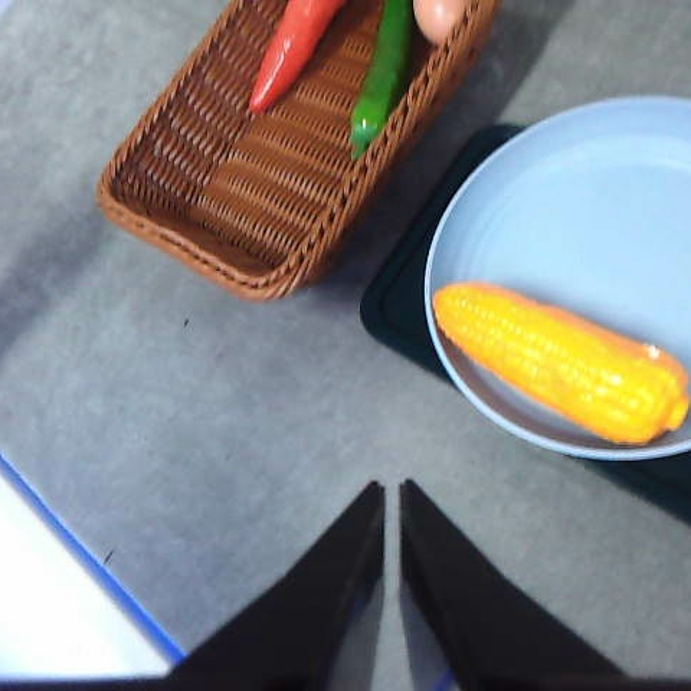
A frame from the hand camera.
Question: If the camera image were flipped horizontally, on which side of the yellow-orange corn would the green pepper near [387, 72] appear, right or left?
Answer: right

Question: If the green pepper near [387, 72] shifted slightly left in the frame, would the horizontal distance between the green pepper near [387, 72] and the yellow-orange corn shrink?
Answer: no

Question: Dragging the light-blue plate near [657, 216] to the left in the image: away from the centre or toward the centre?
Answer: toward the centre

